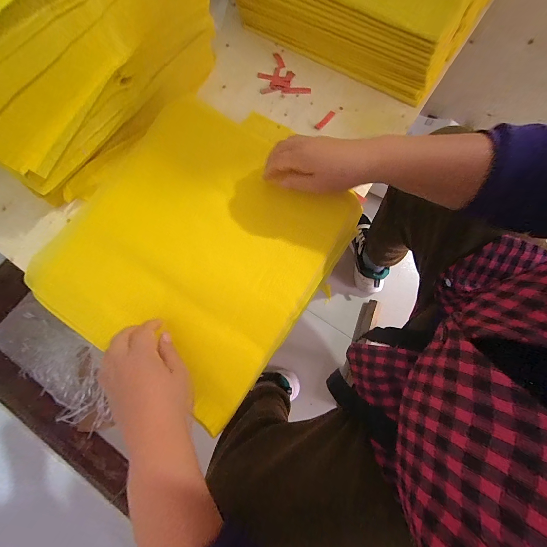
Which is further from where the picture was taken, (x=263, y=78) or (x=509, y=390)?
(x=263, y=78)

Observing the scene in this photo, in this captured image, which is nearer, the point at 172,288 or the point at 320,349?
the point at 172,288

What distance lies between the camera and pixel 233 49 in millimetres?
472

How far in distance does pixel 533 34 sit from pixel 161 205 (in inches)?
35.65

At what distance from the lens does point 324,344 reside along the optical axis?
2.454ft

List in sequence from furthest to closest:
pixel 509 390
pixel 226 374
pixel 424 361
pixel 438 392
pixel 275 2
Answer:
pixel 275 2, pixel 226 374, pixel 424 361, pixel 438 392, pixel 509 390

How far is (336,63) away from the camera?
0.448m

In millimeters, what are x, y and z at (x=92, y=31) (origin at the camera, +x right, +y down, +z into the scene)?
(-204, -273, 283)

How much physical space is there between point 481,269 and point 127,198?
51.4 cm

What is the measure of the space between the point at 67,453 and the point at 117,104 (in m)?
0.732

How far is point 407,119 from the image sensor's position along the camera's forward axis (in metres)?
0.434

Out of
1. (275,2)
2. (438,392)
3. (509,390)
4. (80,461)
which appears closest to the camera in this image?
(509,390)

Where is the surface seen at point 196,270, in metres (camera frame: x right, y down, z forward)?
(-0.101, -0.004, 0.328)

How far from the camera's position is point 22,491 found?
0.464m

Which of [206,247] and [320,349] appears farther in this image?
[320,349]

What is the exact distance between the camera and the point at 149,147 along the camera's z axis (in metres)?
0.395

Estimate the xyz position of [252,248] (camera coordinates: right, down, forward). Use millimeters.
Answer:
(-28, -34, 335)

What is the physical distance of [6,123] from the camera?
0.261 metres

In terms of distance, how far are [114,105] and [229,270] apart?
28.7 centimetres

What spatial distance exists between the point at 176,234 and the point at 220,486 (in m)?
0.314

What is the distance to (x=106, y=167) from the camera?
0.386 m

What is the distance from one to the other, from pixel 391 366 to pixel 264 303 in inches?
6.43

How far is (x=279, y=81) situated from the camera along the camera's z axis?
44.9cm
